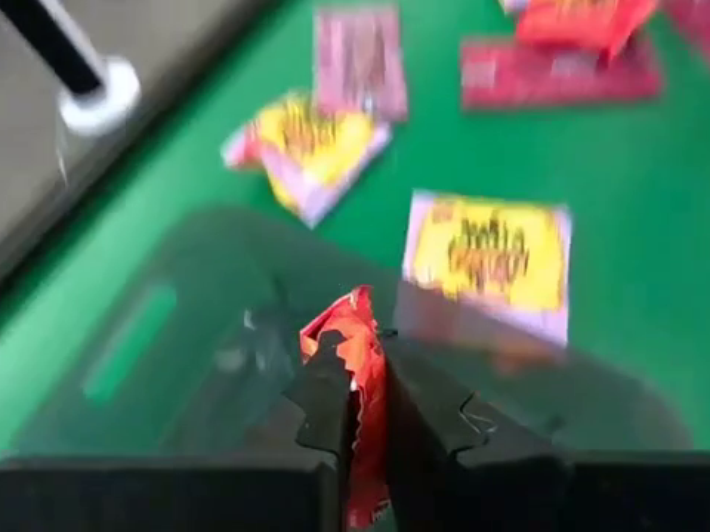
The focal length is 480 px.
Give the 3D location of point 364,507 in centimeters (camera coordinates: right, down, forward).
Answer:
(0.2, 4.3, 8.4)

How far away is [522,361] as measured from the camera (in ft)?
0.77

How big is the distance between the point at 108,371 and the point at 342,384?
231 mm

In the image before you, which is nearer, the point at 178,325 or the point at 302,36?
the point at 178,325

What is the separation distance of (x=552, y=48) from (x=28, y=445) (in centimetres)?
38.9

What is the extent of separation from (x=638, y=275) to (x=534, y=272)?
50mm

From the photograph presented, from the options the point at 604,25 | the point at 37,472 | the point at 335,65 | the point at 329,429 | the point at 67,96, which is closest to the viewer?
the point at 37,472

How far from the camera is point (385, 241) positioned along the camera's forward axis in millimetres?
272

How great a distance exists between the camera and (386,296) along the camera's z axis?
25.7cm

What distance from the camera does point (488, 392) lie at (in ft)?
0.75

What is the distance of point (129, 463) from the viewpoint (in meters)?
0.03

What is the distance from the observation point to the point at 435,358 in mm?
238

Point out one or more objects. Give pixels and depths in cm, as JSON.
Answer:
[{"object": "dark translucent tub", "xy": [175, 348], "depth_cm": 26.0}, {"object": "red candy wrapper", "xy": [352, 343], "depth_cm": 9.8}]

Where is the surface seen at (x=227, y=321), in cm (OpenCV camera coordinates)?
(-7.2, 3.1, 26.3)

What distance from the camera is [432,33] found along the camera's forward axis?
1.107ft

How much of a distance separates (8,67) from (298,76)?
6.858 feet

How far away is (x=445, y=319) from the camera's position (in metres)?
0.24

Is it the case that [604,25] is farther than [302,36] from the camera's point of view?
No
